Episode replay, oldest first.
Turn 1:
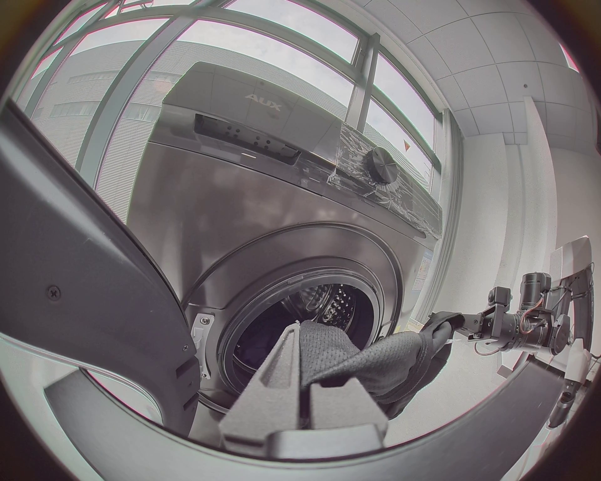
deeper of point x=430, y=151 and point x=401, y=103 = Point x=430, y=151
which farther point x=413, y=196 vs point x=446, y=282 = Point x=446, y=282
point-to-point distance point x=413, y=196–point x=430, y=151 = 2048 mm
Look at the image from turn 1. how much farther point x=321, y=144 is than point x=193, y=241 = 25 mm
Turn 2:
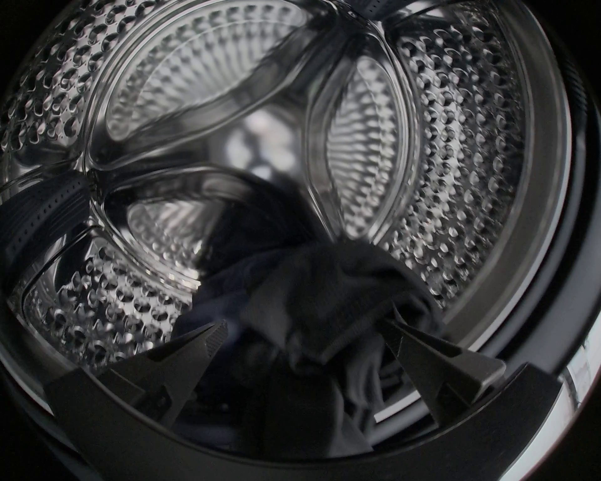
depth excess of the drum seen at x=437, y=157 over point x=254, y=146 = 38 mm
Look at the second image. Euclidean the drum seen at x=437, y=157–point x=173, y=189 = 369 mm
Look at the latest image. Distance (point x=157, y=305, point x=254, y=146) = 242 mm
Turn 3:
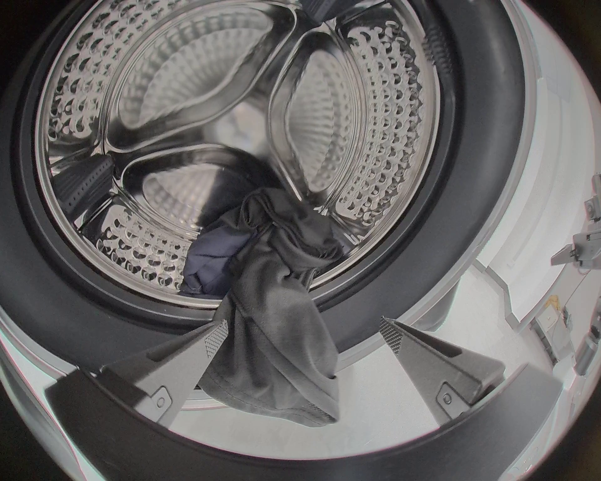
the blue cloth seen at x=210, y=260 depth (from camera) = 208 mm
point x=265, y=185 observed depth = 291 mm
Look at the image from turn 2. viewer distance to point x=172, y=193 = 157 mm
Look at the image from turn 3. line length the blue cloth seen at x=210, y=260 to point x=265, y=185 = 167 mm
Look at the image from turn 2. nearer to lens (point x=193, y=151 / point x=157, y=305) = Point x=193, y=151
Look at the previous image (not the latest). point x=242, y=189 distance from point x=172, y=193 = 87 mm
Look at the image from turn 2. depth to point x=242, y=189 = 172 mm
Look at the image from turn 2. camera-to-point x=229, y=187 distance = 167 mm
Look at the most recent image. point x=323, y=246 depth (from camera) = 202 mm
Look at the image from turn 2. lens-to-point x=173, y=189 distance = 155 mm
